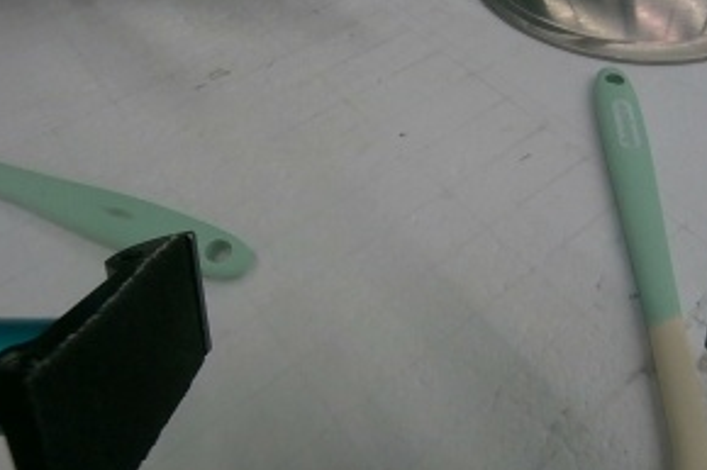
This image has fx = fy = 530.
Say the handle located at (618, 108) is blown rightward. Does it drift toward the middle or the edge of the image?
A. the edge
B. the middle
A.
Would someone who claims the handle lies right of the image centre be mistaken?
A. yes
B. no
B.
